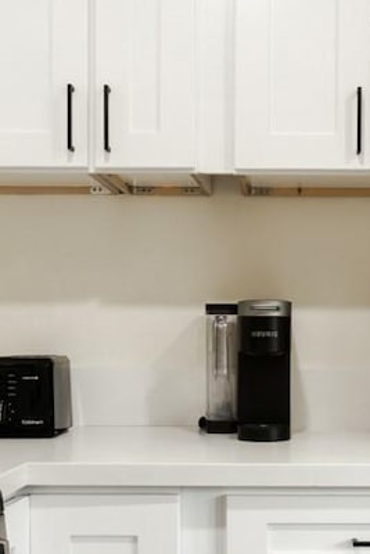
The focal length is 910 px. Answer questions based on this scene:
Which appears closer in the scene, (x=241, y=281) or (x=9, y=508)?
(x=9, y=508)

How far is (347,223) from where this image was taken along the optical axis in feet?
7.60

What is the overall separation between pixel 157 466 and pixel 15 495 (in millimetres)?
256

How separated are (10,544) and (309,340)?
1035 mm

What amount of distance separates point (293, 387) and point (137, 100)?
796 mm

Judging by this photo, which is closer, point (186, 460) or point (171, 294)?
point (186, 460)

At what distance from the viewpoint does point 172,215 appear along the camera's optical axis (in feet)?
7.74

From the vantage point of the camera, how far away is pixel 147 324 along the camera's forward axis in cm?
234

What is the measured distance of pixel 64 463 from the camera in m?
1.67

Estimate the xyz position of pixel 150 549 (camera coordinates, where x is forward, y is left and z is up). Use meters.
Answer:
(1.66, 0.06, -0.50)

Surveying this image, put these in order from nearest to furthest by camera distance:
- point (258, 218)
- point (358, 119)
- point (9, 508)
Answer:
point (9, 508), point (358, 119), point (258, 218)

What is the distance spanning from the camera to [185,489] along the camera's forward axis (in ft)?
5.51

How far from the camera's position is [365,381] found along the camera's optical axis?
2.26 metres

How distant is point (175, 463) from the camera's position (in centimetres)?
166

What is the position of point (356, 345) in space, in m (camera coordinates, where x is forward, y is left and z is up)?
(2.28, -0.43, -0.17)

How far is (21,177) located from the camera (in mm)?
2183

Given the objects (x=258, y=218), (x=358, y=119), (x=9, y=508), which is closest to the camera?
(x=9, y=508)

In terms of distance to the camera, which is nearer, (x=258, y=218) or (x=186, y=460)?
(x=186, y=460)

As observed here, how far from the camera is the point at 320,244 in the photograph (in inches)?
91.2

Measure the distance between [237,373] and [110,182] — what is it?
21.4 inches

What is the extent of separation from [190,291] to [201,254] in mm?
99

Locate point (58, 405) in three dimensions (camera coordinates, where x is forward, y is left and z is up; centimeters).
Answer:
(216, 29, -30)

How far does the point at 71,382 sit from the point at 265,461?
801 mm
